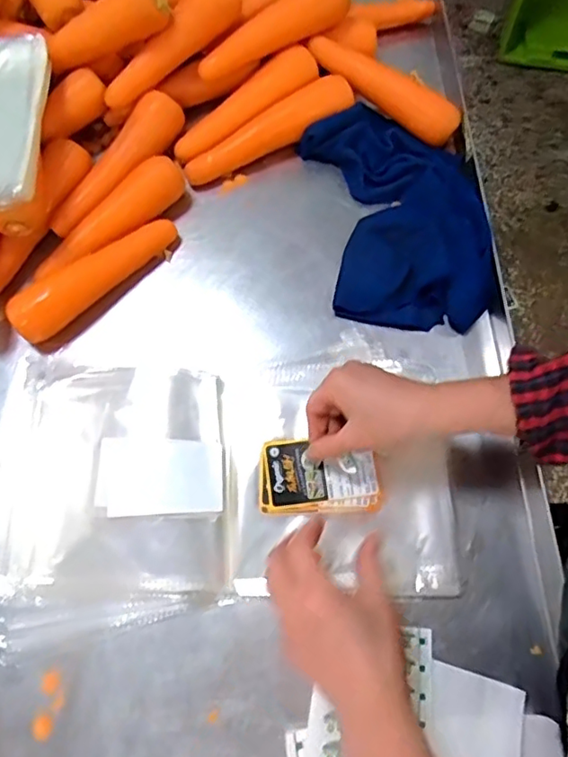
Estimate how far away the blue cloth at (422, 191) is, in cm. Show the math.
Edge pixels: (369, 107), (369, 325)
Physical span ≈ 23.4 cm
Span in pixels = 325 − 107 = 218 px
Focal length ≈ 580 px
Distance = focal length × physical span ÷ span in pixels = 580 × 23.4 ÷ 218 = 62.3 cm
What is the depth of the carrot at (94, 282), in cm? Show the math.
Edge pixels: (17, 332), (169, 220)
Physical span ≈ 19.4 cm
Span in pixels = √((169 − 17)² + (332 − 220)²) = 189 px
Distance = focal length × physical span ÷ span in pixels = 580 × 19.4 ÷ 189 = 59.5 cm
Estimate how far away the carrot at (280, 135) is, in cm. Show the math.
Edge pixels: (190, 184), (347, 82)
Physical span ≈ 21.1 cm
Span in pixels = √((347 − 190)² + (184 − 82)²) = 187 px
Distance = focal length × physical span ÷ span in pixels = 580 × 21.1 ÷ 187 = 65.4 cm
